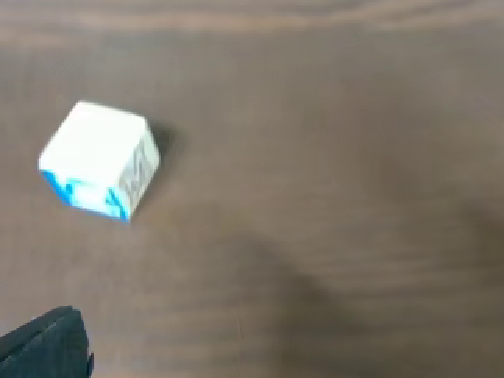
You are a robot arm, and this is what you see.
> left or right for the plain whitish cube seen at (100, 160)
left
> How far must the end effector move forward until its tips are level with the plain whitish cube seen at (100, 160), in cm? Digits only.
10
